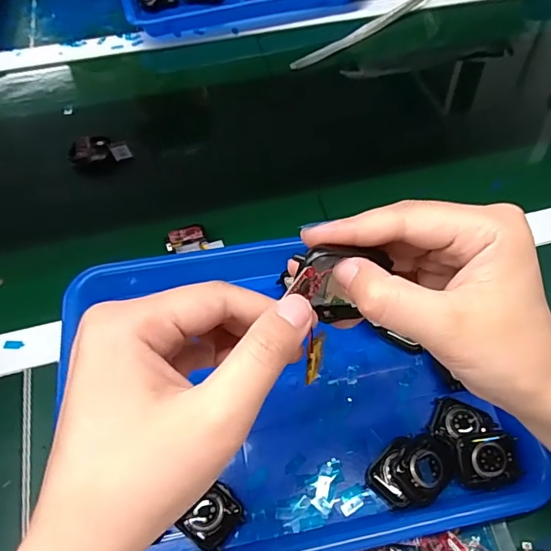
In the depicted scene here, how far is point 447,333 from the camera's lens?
17.3 centimetres

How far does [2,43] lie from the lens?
72.0 centimetres

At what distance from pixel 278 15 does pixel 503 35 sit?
0.405 m

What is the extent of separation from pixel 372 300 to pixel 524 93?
159.3 cm

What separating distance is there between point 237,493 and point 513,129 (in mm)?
1644

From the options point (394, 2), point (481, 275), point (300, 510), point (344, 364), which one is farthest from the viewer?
point (394, 2)

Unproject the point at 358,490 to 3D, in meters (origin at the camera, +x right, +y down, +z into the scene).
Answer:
(0.058, 0.150, 0.303)

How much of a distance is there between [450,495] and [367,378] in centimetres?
10.2

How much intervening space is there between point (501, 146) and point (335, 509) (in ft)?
5.531

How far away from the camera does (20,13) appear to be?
76.1 centimetres

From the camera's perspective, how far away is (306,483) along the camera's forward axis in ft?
1.023

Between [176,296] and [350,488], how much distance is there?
212mm

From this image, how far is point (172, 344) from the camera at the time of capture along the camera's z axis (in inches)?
6.58

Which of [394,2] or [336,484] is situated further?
[394,2]

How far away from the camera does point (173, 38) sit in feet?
2.254

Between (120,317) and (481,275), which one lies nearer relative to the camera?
(120,317)

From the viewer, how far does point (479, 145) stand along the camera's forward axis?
1767 mm

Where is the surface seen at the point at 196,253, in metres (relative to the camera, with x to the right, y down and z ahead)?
(-0.070, -0.018, 0.442)

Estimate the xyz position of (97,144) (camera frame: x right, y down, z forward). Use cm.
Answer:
(-19.1, -14.0, 55.7)

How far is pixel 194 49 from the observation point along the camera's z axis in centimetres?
70.3

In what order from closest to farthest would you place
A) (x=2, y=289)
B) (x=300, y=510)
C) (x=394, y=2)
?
(x=300, y=510) → (x=2, y=289) → (x=394, y=2)

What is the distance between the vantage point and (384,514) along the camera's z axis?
0.952 feet

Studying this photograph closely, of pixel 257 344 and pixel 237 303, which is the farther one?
pixel 237 303
